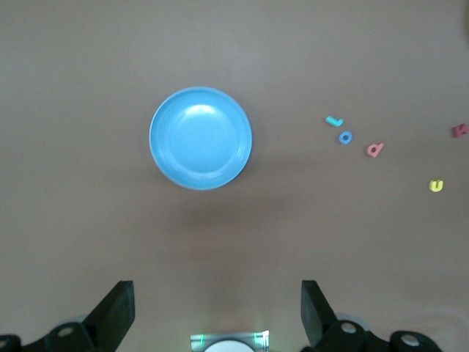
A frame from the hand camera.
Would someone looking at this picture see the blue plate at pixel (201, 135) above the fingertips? Yes.
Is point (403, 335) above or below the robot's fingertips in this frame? Point (403, 335) appears below the robot's fingertips in the frame.
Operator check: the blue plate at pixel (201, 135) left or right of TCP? The blue plate at pixel (201, 135)? left.
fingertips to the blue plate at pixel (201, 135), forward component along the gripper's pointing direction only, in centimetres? About 41.3 cm, forward only.
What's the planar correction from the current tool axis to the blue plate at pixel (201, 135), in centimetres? Move 6.1 cm left and 11.4 cm up.
